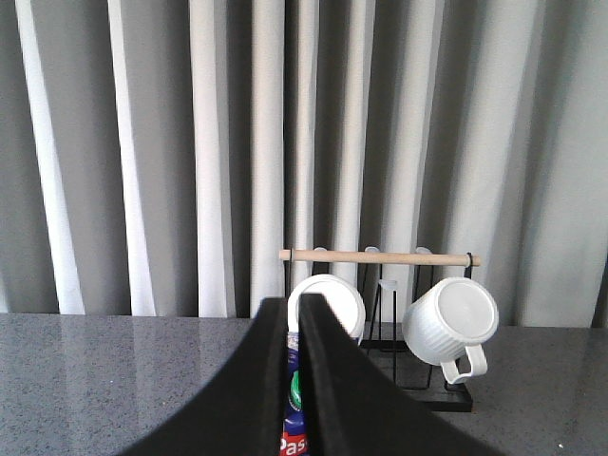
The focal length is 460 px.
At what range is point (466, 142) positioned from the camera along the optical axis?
26.70 inches

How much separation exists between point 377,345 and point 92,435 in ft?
1.245

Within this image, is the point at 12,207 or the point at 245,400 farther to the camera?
the point at 12,207

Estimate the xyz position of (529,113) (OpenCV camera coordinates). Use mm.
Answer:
(321, -133, 671)

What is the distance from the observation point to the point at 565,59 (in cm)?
65.6

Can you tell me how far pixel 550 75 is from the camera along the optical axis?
2.175 ft

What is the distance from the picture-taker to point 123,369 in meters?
0.623

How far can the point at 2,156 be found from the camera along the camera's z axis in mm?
689

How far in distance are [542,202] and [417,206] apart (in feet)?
0.668

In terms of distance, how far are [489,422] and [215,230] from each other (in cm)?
43.1

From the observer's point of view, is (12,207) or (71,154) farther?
(12,207)

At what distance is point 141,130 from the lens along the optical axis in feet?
2.106

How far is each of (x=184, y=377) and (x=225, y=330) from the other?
117mm

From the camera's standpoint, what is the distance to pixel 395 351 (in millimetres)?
660

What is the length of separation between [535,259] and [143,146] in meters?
0.622

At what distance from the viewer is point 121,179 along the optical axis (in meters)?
0.712

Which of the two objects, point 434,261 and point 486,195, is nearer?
point 434,261

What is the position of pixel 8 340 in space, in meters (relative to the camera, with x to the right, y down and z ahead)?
(-0.426, 0.192, 0.674)

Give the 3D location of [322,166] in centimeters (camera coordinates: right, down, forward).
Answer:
(2.6, -5.8, 67.5)

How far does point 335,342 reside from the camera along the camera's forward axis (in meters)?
0.088

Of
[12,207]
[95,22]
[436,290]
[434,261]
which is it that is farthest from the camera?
[12,207]

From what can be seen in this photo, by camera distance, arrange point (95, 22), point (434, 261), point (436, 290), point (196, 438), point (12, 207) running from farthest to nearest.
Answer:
point (12, 207) → point (95, 22) → point (434, 261) → point (436, 290) → point (196, 438)

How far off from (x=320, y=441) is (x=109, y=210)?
0.713 m
